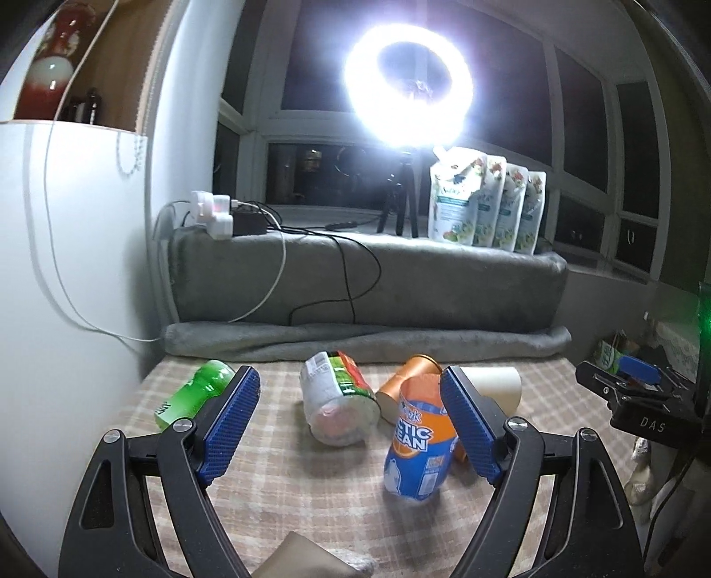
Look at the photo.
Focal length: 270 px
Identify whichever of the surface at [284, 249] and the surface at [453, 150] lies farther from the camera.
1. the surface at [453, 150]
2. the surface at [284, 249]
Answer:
1
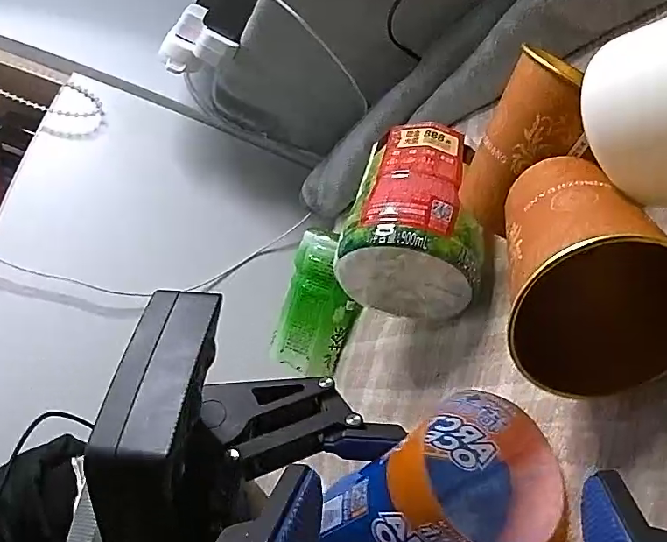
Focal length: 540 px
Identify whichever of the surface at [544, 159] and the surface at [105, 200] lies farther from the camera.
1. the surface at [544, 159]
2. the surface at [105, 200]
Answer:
2
